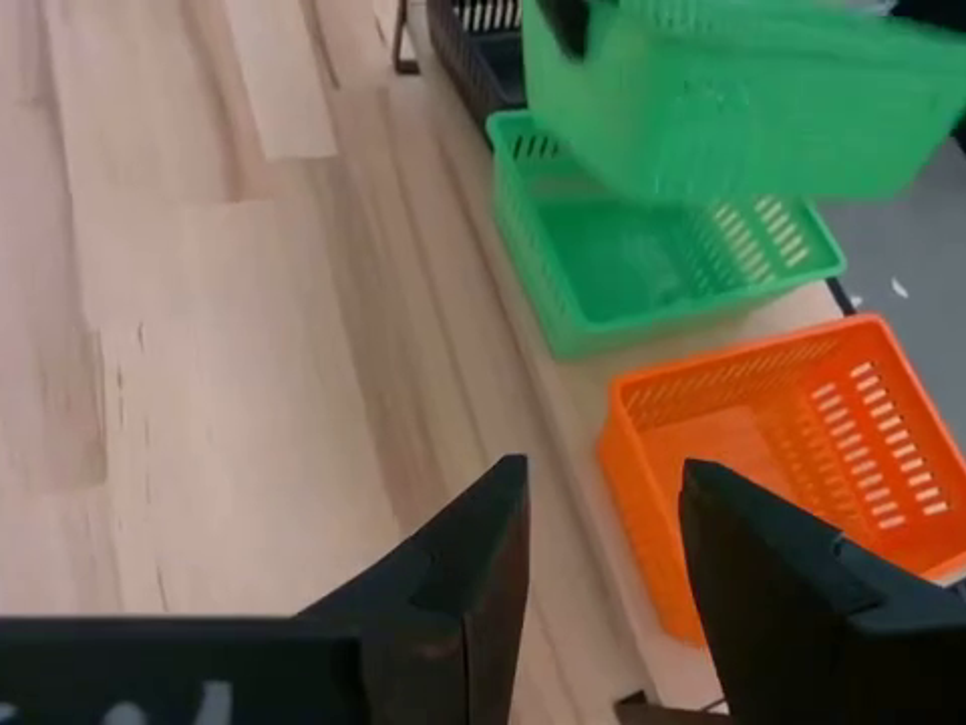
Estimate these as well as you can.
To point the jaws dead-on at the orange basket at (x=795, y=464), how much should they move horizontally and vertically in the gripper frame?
112mm right; 106mm down

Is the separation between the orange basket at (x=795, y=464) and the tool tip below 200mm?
no

